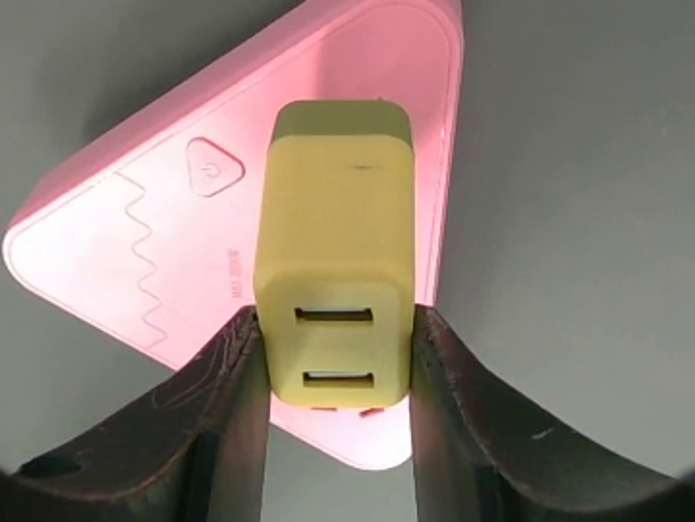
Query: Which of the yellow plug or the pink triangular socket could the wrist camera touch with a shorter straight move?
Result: the yellow plug
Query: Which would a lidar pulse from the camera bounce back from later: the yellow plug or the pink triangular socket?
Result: the pink triangular socket
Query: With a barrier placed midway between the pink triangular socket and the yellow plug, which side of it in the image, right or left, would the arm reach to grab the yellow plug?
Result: right
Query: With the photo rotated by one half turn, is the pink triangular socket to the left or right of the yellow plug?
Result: right
